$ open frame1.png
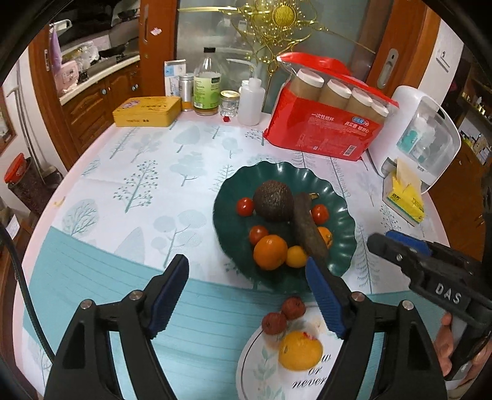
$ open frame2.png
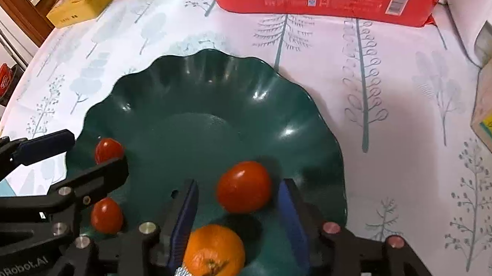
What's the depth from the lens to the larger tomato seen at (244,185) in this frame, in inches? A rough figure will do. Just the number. 5
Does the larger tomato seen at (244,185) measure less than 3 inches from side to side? Yes
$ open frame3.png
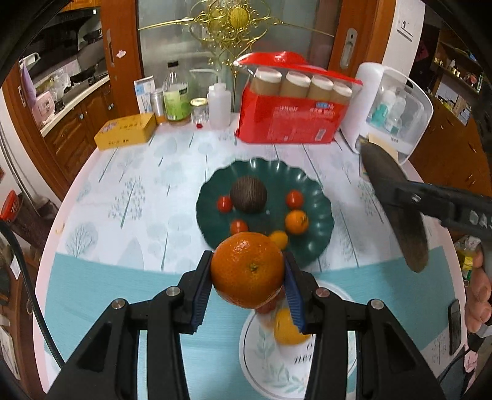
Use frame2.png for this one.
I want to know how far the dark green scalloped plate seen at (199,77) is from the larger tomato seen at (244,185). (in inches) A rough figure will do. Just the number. 4
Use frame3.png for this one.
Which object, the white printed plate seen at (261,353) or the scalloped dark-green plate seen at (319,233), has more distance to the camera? scalloped dark-green plate
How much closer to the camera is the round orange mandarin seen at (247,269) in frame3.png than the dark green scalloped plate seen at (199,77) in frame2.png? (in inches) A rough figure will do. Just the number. 4
